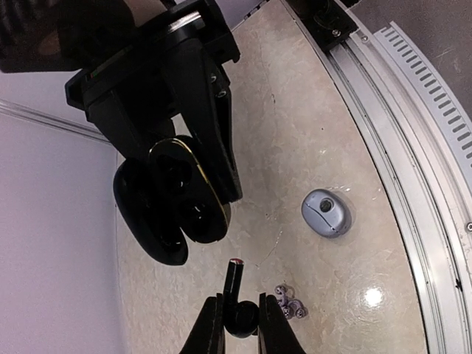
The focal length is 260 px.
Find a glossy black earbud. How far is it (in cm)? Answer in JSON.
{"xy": [240, 315], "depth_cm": 8.7}
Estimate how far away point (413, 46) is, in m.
0.252
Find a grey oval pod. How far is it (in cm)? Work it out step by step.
Pixel: (325, 212)
Opposite edges: (312, 228), (341, 199)
Size in the image = √((341 − 312)² + (228 − 199)²) = 41 px
True size ≈ 4.6 cm
Depth = focal length × true size / size in the image = 260 × 4.6 / 41 = 29.2 cm
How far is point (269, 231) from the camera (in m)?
0.357
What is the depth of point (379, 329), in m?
0.224
